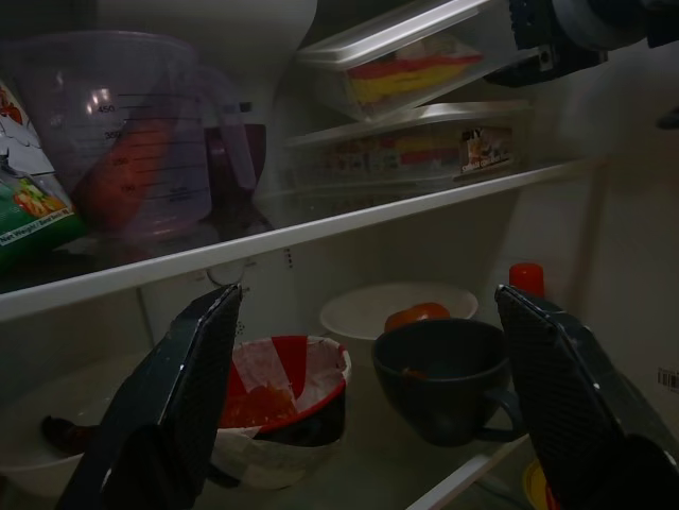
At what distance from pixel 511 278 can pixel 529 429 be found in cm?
33.8

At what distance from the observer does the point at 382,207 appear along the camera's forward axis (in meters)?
0.200

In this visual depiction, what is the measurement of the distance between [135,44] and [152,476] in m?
0.217

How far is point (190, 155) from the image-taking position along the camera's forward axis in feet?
0.803

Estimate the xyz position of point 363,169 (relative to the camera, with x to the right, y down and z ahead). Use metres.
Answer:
(0.017, -0.068, 0.367)

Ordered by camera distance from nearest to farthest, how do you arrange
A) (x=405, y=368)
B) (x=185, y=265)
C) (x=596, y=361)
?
1. (x=596, y=361)
2. (x=185, y=265)
3. (x=405, y=368)

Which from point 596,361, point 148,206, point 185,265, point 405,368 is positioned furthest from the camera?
point 405,368

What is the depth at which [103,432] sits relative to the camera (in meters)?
0.063

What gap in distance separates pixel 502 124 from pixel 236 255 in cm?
29.0

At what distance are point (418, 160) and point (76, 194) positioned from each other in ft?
0.719

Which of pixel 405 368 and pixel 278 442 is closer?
pixel 278 442

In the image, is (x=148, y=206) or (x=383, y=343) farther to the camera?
(x=383, y=343)

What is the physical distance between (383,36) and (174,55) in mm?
121

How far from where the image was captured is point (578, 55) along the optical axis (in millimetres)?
264

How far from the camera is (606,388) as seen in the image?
6.8 centimetres

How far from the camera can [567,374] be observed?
0.074 m

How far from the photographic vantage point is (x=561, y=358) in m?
0.076

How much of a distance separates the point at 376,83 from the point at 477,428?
237 mm

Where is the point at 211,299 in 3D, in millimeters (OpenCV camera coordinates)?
(-29, 11, 95)

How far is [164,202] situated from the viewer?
237 millimetres

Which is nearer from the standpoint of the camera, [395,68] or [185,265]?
[185,265]

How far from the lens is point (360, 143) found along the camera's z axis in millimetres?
360

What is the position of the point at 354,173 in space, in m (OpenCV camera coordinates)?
(0.010, -0.066, 0.378)
